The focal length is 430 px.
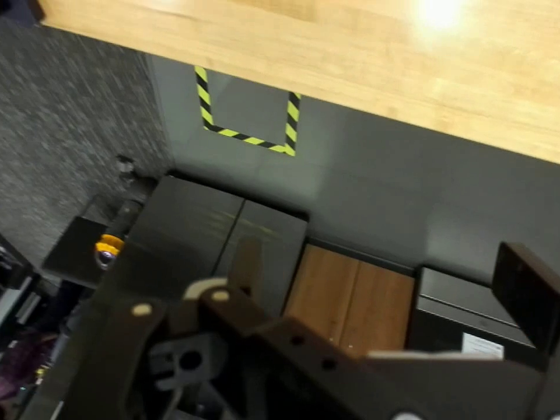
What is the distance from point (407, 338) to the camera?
2278 millimetres

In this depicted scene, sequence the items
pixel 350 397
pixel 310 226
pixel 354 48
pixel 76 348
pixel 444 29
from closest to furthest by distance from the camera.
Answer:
1. pixel 350 397
2. pixel 444 29
3. pixel 354 48
4. pixel 76 348
5. pixel 310 226

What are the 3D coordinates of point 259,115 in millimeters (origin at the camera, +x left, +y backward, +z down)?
(89, -1934, -425)

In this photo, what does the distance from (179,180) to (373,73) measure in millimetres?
2252

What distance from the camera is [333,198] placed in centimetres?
221.1

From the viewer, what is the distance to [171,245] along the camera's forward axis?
2414mm

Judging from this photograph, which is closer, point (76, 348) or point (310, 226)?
point (76, 348)

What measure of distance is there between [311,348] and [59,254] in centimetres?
304.9

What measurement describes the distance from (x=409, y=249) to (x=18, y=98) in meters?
2.18

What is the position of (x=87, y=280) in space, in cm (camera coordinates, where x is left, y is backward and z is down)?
(116.9, -267.6, 42.9)

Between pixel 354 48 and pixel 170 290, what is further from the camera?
pixel 170 290

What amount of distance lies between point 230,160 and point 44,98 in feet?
3.07

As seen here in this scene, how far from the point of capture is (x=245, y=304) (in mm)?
111

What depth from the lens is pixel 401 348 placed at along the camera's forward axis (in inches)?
91.52

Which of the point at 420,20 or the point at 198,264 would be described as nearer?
the point at 420,20

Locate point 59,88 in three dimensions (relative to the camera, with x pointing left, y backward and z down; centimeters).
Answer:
(102.5, -205.0, -56.4)

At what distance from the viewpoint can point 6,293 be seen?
14.126 feet

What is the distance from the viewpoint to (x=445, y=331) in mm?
2251

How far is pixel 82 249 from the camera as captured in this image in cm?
280.2

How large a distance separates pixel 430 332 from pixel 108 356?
2.40 metres

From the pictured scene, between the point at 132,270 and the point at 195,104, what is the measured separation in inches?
38.50

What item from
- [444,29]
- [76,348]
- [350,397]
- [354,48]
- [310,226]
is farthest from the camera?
[310,226]

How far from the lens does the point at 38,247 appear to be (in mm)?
4103
